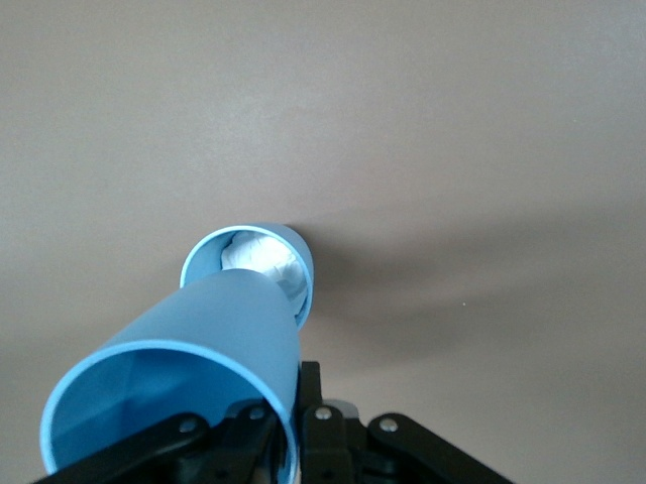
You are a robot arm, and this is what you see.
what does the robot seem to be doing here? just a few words pouring from one cup into another
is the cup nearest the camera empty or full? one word empty
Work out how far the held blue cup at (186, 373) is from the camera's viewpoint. Close to 18.5 cm.
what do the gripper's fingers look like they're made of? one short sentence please they look like black plastic held together with metal screws.
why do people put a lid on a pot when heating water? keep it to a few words so it boils faster
